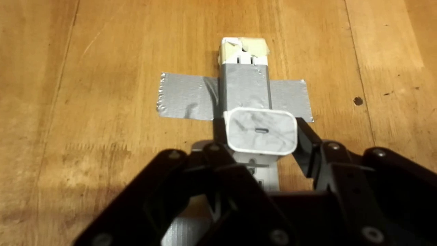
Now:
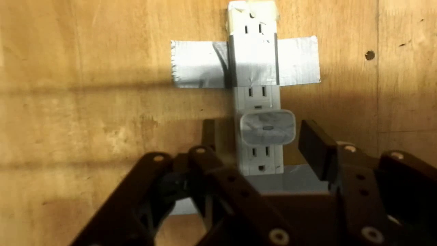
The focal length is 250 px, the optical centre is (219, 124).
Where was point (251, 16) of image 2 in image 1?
[243, 50]
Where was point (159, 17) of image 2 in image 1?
[153, 52]
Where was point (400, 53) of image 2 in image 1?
[386, 101]
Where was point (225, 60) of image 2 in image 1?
[215, 94]
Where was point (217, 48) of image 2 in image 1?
[208, 82]
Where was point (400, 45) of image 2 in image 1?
[384, 95]
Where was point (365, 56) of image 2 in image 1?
[354, 101]
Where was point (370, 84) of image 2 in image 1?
[363, 127]
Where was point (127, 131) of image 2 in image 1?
[92, 161]
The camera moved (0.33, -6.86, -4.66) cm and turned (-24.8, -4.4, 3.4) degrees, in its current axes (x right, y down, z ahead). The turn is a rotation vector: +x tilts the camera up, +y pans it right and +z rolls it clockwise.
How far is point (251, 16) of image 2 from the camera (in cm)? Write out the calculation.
In image 1: (243, 50)
Lens distortion: small
Without the rotation = (243, 50) rotated by (24.8, 4.4, -3.4) degrees = (263, -100)
Disparity in y = -100 - 16 = -116 px
Pixels from centre = -100 - 124 = -224 px
Depth = (focal length × move down - pixels from centre × move ahead) / disparity = (250 × (-6.86) - (-224) × (-4.66)) / (-116) = (-1715 - 1043.84) / (-116) = -2758.84 / (-116) = 23.8 cm
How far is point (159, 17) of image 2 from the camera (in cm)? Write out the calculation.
In image 1: (153, 52)
Lens distortion: small
Without the rotation = (153, 52) rotated by (24.8, 4.4, -3.4) degrees = (150, -84)
Disparity in y = -84 - 17 = -101 px
Pixels from centre = -84 - 124 = -208 px
Depth = (focal length × move down - pixels from centre × move ahead) / disparity = (250 × (-6.86) - (-208) × (-4.66)) / (-101) = (-1715 - 969.28) / (-101) = -2684.28 / (-101) = 26.6 cm
